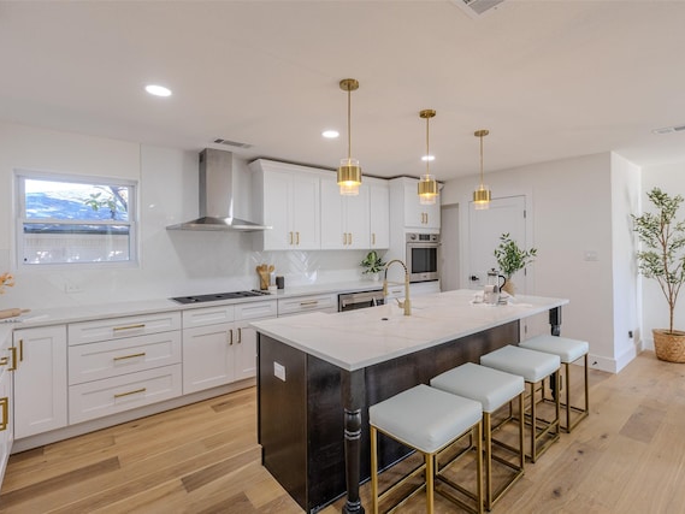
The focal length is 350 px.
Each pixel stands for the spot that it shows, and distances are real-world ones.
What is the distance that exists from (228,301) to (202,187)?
49.6 inches

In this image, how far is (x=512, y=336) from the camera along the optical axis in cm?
316

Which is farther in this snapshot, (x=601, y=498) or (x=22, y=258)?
(x=22, y=258)

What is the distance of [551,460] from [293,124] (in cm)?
314

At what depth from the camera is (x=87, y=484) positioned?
225cm

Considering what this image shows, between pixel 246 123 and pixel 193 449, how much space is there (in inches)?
100

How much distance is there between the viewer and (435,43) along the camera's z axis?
1.79 metres

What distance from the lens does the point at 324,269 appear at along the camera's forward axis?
16.0ft

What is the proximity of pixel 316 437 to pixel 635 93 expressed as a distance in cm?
304

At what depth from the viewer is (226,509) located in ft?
6.47

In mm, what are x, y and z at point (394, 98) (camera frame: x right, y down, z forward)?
(364, -1108, 2439)

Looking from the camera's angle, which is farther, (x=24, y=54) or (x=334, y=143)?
(x=334, y=143)

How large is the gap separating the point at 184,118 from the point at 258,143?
809 mm

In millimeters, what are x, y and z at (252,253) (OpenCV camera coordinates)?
(-1069, -42, 4247)

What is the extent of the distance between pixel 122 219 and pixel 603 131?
4.66 meters

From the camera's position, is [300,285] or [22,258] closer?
[22,258]

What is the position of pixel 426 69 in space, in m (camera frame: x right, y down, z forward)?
(0.50, -1.10, 2.04)

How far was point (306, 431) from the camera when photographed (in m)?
1.90

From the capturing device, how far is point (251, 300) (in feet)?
11.8

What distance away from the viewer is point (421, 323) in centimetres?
225

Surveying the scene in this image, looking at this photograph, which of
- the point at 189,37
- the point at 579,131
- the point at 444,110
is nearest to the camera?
the point at 189,37

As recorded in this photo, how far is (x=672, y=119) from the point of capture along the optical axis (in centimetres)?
281

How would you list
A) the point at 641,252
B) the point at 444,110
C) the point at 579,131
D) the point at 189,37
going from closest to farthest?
the point at 189,37 < the point at 444,110 < the point at 579,131 < the point at 641,252
